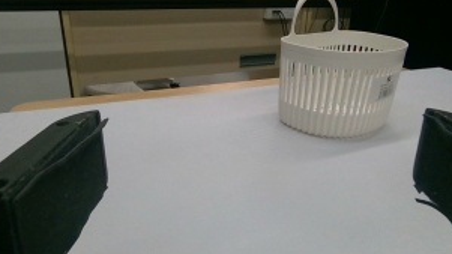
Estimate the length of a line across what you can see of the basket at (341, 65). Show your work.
True span ≈ 13.2 cm
Opposite edges: (281, 52), (395, 84)
Span in pixels = √((395 - 281)² + (84 - 52)²) = 118 px
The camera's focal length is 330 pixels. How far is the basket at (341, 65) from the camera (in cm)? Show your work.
Distance = focal length · true span / span in pixels = 330 · 13.2 / 118 = 36.9 cm
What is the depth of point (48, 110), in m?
0.42
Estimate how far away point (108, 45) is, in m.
1.40
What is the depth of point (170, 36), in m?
1.50
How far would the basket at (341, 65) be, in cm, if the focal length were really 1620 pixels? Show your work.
Distance = focal length · true span / span in pixels = 1620 · 13.2 / 118 = 181.2 cm
